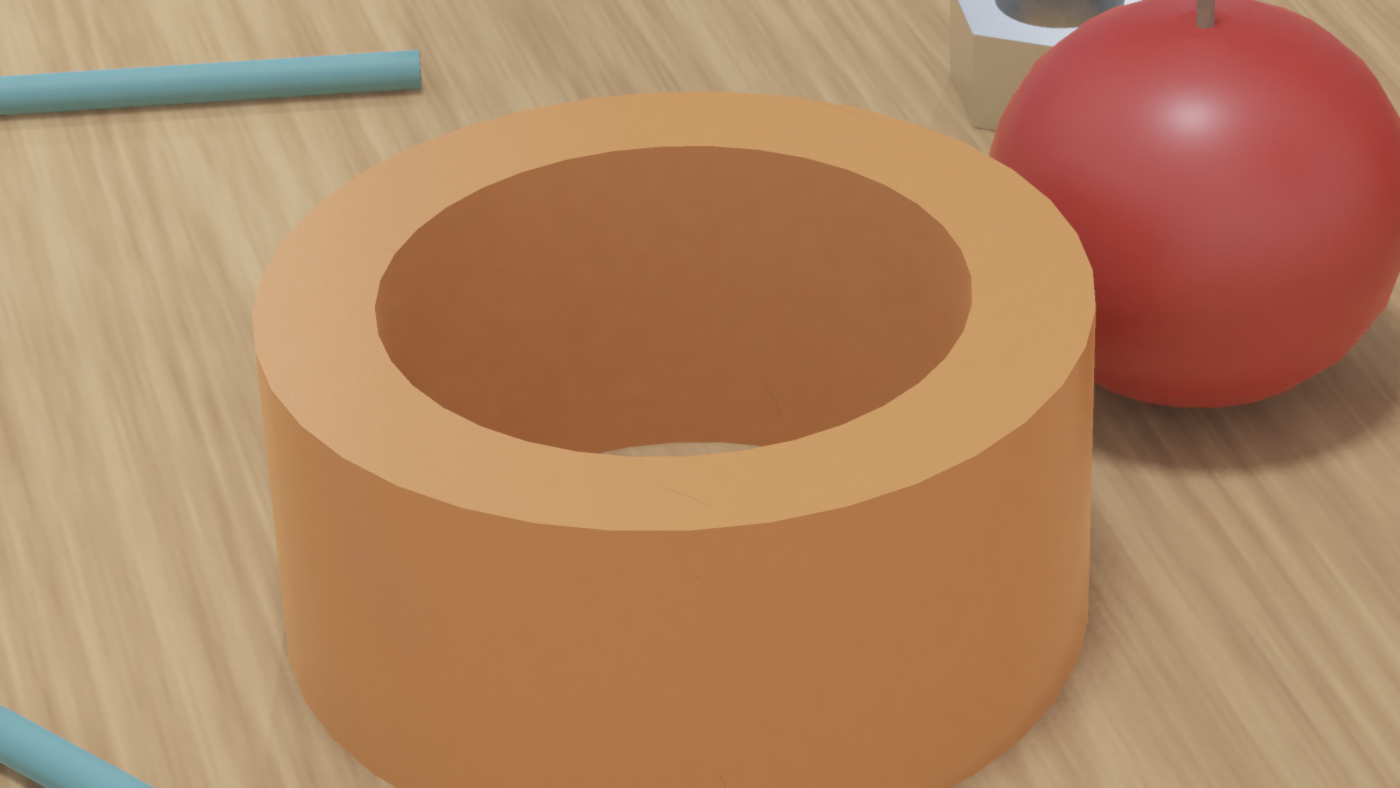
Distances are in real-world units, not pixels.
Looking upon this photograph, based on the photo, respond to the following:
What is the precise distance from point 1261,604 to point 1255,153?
0.198 feet

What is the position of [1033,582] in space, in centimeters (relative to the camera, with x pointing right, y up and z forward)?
(4.1, -2.3, 49.3)

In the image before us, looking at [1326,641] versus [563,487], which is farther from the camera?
[1326,641]

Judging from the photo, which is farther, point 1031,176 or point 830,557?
point 1031,176

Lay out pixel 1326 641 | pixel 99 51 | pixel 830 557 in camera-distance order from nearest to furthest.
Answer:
pixel 830 557
pixel 1326 641
pixel 99 51

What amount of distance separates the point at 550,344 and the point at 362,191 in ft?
0.121

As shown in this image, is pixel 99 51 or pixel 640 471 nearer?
pixel 640 471

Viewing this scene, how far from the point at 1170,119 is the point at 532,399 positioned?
0.096 metres

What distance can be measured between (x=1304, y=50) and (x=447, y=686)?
153 mm

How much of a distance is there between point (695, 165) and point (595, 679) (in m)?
0.093

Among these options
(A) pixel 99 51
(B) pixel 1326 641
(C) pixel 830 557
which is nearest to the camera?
(C) pixel 830 557

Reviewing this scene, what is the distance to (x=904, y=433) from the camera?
0.477 meters

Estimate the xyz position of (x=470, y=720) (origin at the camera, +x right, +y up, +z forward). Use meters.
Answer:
(-0.028, -0.040, 0.484)

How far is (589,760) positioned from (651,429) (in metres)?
0.091

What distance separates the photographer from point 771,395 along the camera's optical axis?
55.7 cm

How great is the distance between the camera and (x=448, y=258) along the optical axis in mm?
530

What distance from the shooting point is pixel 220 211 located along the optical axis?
2.046 feet

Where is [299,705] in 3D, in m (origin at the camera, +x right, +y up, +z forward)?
(-0.052, -0.040, 0.515)

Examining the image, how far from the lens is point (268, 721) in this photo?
51.2cm

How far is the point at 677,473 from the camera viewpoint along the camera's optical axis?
471 mm

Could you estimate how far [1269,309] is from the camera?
0.537 metres

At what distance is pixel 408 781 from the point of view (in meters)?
0.497

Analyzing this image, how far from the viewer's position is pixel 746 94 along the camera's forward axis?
0.550 meters
